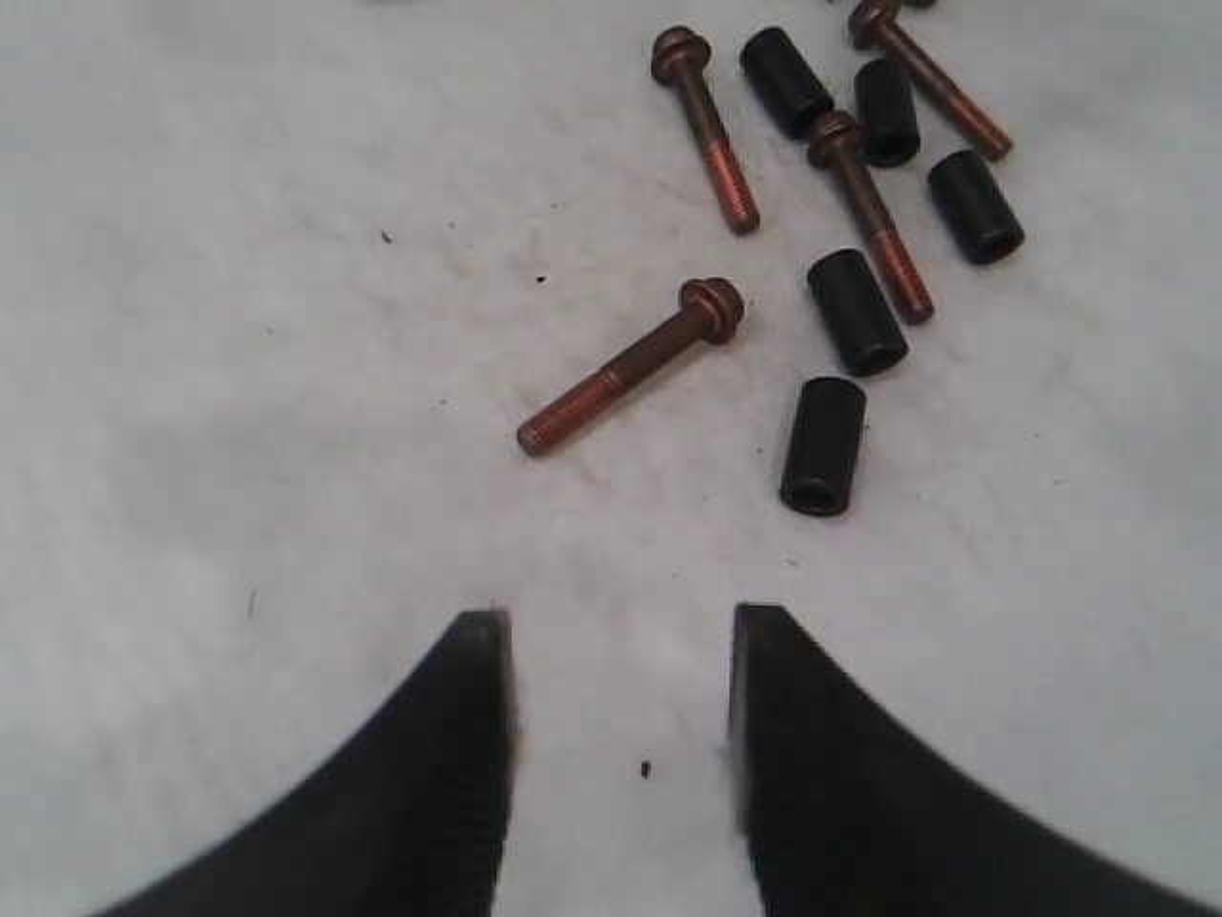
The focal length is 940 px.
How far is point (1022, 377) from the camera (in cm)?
29.8
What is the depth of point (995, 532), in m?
0.266
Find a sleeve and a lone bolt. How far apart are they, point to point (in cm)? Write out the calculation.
Sleeve: pixel (823, 442), depth ≈ 25.5 cm
Lone bolt: pixel (631, 362), depth ≈ 26.0 cm
Offset across the image ≈ 5.7 cm
Depth offset = 26.0 - 25.5 = 0.5 cm
Total distance = √(offset across the image² + depth offset²) = √(5.7² + 0.5²) = 5.7 cm
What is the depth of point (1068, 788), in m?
0.233
